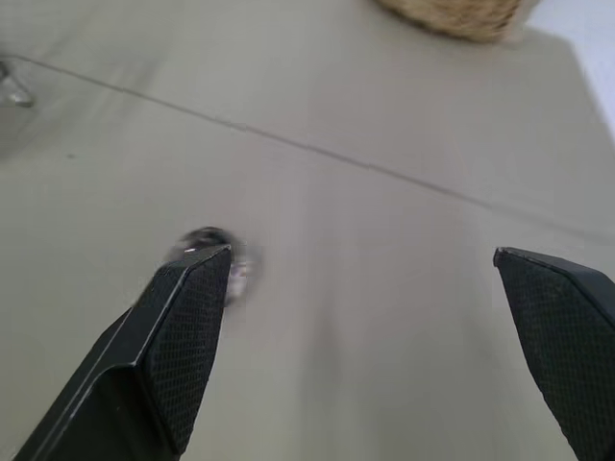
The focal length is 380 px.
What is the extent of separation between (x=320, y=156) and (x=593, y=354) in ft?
0.792

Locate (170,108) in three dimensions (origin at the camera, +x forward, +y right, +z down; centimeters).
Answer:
(28.5, -10.0, -9.3)

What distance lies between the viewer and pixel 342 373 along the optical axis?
192mm

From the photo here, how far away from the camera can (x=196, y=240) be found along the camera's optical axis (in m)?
0.219

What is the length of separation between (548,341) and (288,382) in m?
0.129

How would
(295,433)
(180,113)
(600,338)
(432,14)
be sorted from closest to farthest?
(600,338)
(295,433)
(180,113)
(432,14)

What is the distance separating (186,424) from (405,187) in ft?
0.830

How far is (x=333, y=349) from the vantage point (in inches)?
7.86

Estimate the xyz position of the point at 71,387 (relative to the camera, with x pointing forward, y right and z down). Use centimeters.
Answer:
(5.5, -3.4, 2.3)

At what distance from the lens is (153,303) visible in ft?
0.219

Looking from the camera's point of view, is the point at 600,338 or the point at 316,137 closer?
the point at 600,338

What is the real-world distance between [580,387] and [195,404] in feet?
0.235

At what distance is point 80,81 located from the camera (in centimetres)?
28.1

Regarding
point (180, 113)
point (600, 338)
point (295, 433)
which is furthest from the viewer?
point (180, 113)

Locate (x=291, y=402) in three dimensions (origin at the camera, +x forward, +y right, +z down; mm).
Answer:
(175, -5, 79)

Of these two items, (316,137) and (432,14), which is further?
(432,14)

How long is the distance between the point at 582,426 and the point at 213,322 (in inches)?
2.92

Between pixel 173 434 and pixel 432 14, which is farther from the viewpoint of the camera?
pixel 432 14

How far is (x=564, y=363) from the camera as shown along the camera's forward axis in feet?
0.238

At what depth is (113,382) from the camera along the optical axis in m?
0.057

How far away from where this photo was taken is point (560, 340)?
0.242 feet

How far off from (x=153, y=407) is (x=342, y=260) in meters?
0.181

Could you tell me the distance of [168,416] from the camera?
6.4 centimetres
